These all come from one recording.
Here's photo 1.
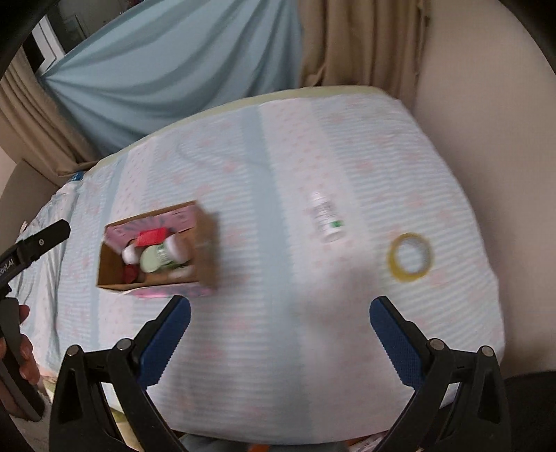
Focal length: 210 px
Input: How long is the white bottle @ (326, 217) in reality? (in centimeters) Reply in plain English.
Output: End to end, the white bottle @ (326, 217) spans about 10.4 cm.
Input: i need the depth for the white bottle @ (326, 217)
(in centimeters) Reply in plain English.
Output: The distance between the camera and the white bottle @ (326, 217) comes out to 39.8 cm.
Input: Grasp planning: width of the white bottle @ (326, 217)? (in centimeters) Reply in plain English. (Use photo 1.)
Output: Measured across, the white bottle @ (326, 217) comes to 4.6 cm.
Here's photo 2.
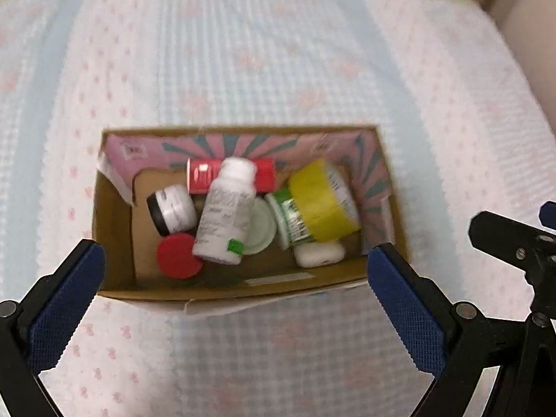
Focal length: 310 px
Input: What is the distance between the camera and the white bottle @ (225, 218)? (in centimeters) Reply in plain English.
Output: The distance between the camera and the white bottle @ (225, 218) comes out to 29.0 cm.
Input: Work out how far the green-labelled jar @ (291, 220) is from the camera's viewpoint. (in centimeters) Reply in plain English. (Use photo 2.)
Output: Judging by eye, the green-labelled jar @ (291, 220) is 31.6 cm from the camera.
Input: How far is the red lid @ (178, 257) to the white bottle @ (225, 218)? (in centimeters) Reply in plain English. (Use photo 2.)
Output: The direct distance between the red lid @ (178, 257) and the white bottle @ (225, 218) works out to 7.3 cm.
